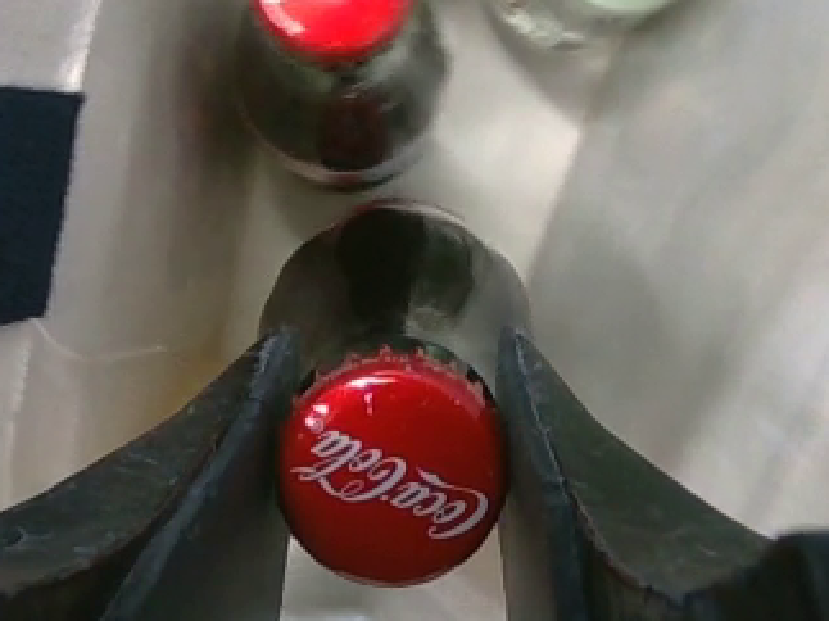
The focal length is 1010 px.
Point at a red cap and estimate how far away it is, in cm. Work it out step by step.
Position in the image: (427, 468)
Endpoints: (281, 468), (504, 468)
Size in pixels = 504 − 281 = 223 px
True size ≈ 2.0 cm
Depth = focal length × true size ÷ size in pixels = 1010 × 2.0 ÷ 223 = 9.1 cm
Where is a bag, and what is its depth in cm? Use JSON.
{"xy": [781, 216], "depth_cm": 24.3}
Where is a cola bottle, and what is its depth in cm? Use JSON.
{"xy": [399, 301], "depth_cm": 15.8}
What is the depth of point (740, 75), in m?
0.31
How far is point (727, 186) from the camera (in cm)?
28.6
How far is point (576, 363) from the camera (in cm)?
33.4
